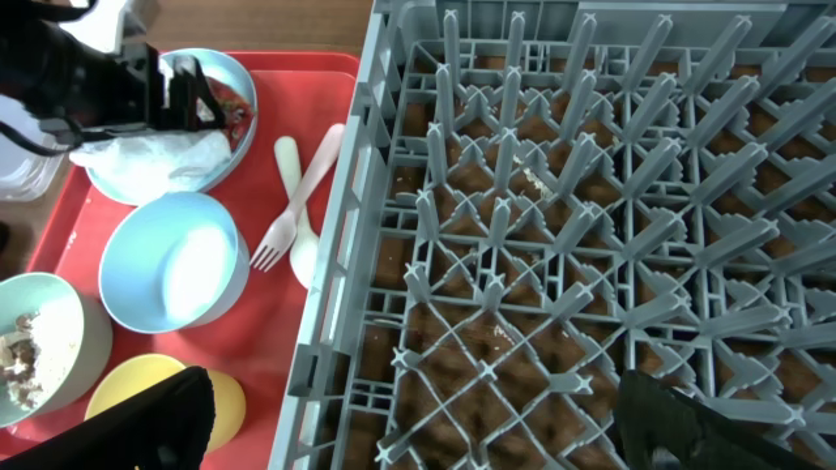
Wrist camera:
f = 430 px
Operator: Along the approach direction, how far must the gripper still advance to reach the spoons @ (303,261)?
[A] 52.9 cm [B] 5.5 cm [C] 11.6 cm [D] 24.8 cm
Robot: D
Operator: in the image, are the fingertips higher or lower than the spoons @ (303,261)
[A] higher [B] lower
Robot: B
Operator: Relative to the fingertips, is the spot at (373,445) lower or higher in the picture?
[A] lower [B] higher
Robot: A
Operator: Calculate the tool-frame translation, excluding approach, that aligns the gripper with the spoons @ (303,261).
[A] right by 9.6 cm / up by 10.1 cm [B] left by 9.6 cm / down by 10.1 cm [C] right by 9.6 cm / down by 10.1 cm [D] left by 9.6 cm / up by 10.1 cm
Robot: B
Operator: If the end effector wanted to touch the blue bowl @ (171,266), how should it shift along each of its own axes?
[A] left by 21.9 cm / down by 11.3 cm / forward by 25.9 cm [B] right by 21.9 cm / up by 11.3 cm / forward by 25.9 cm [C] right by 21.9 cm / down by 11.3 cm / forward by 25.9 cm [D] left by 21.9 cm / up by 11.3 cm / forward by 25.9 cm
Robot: A
